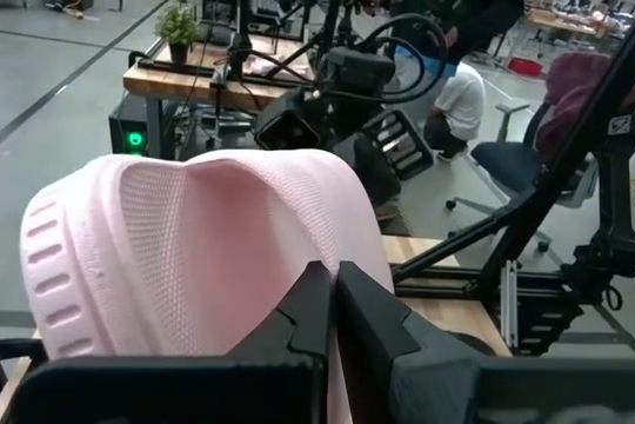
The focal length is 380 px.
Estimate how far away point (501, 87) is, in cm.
399.3
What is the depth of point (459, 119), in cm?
293.5
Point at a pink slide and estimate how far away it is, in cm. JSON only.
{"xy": [172, 246], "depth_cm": 13.1}
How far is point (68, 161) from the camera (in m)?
2.471
